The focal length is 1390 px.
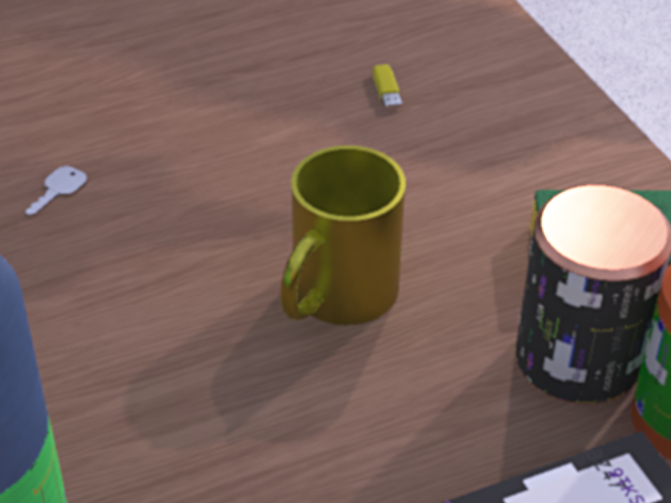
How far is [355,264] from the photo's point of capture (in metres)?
0.824

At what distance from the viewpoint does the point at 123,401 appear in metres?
0.814

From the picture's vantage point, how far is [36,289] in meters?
0.880

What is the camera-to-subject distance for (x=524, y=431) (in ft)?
2.631

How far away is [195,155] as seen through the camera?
97.6 cm

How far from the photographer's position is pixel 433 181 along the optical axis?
3.143 feet

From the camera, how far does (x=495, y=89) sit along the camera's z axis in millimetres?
1033

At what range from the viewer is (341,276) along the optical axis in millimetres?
831

